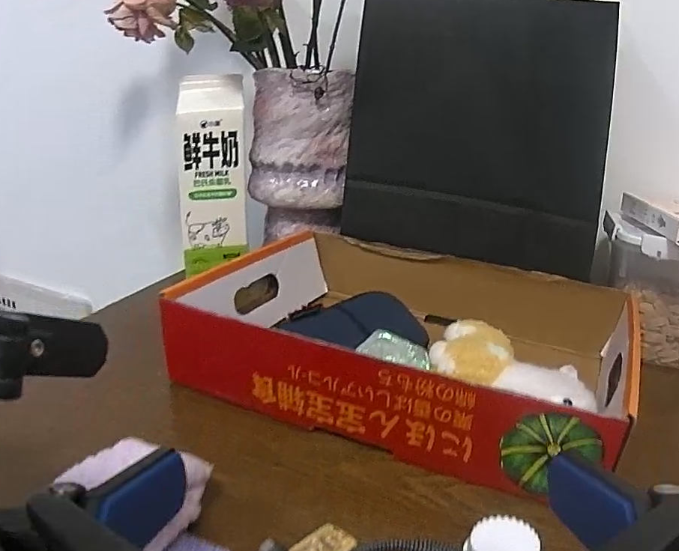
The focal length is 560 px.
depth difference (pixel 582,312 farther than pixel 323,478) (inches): 5.8
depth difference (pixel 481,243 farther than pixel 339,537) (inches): 10.0
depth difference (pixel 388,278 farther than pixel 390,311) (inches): 3.6
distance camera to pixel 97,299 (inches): 37.2
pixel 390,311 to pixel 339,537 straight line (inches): 9.2
